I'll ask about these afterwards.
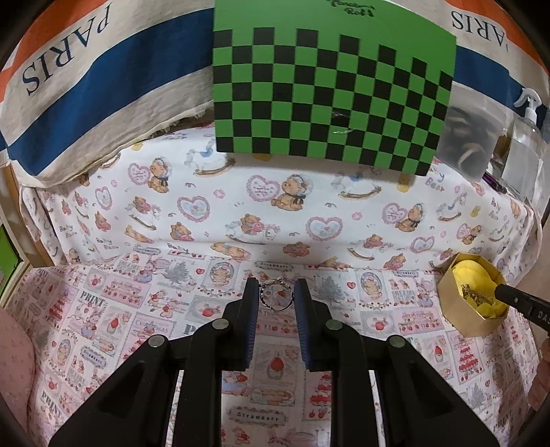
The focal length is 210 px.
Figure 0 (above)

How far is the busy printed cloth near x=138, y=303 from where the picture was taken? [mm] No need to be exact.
189mm from the camera.

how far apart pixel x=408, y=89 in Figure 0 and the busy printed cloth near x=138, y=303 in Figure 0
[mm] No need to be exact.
It's about 315mm.

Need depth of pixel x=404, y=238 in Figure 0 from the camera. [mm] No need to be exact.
Estimated at 209mm.

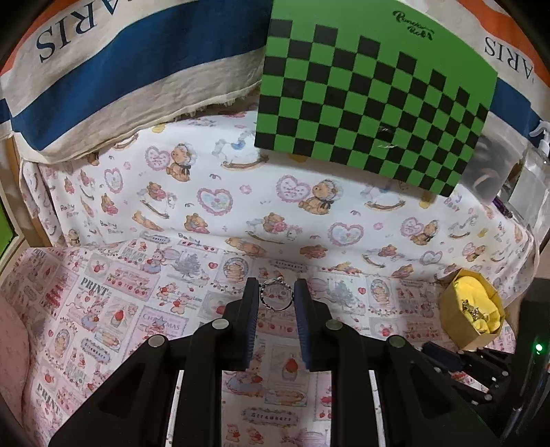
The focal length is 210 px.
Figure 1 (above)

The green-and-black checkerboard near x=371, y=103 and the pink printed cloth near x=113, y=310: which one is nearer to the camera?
The green-and-black checkerboard is the nearer one.

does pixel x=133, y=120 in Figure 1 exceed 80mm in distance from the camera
yes

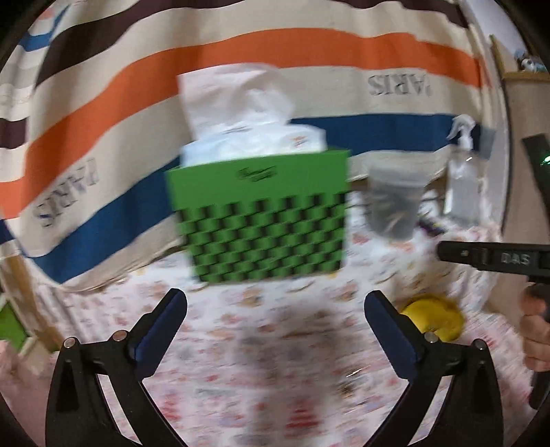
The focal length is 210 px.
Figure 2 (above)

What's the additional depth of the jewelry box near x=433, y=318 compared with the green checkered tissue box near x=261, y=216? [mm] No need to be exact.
56mm farther.

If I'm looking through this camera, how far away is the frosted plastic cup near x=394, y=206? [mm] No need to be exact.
Maybe 255mm.

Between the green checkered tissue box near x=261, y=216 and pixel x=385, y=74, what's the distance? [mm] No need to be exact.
Close to 300mm.

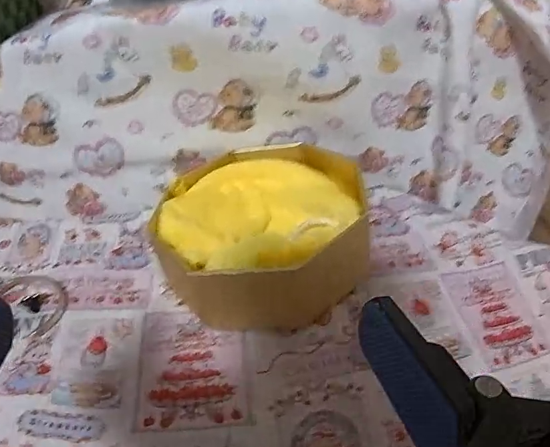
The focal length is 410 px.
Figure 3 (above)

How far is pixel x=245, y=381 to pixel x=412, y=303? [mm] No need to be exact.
I'd say 101mm.

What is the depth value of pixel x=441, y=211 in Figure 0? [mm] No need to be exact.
It's 182mm away.

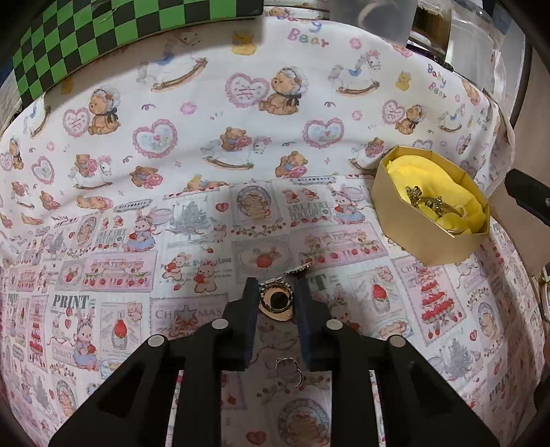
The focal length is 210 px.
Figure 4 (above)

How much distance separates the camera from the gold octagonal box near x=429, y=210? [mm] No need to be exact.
It's roughly 152mm from the lens.

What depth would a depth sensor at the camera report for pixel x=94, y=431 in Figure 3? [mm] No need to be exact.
Roughly 157mm.

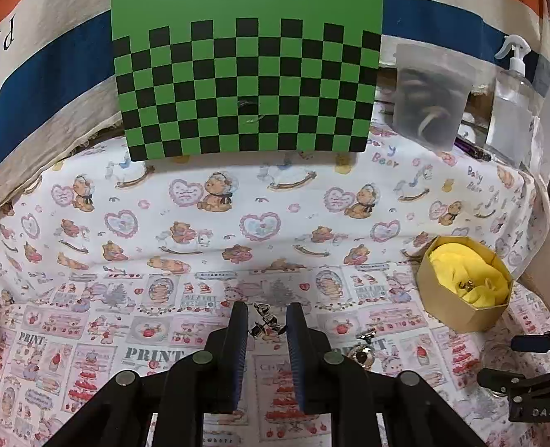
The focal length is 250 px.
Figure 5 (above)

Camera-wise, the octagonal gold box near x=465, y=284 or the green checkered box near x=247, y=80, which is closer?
The green checkered box is the nearer one.

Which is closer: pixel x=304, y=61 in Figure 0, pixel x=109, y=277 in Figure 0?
That's pixel x=304, y=61 in Figure 0.

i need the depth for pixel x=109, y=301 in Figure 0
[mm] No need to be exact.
It's roughly 184mm from the lens.

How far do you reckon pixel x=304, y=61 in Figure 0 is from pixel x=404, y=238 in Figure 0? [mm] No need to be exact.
That's roughly 206mm.

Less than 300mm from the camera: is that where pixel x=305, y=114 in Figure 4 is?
yes

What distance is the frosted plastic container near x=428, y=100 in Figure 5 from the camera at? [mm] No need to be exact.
Roughly 199mm.

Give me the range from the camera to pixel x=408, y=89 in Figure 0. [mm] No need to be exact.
Looks like 99mm.

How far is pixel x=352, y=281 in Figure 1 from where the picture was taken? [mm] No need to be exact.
236mm.

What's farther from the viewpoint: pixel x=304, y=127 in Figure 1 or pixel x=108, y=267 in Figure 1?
I'd go with pixel x=108, y=267 in Figure 1.

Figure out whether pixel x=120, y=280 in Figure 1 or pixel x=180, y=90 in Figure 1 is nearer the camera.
Closer: pixel x=180, y=90 in Figure 1

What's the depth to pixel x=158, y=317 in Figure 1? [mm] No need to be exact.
That's 169mm.

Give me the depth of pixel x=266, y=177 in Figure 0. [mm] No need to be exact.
It's about 178mm away.

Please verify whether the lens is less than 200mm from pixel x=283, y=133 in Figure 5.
yes

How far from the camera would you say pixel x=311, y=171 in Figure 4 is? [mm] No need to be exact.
About 192mm from the camera.

